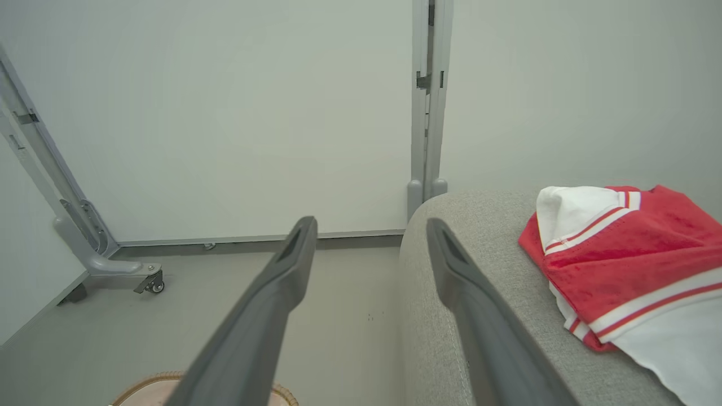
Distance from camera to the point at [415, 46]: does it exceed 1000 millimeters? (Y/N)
N.
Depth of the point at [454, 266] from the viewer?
Around 8.3 centimeters.
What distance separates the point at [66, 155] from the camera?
Around 72.7 centimeters.
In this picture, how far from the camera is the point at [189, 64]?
Around 61.5 centimeters.
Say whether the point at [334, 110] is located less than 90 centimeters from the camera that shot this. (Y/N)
Y.
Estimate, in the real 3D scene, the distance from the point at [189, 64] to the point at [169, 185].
Around 34.1 centimeters.
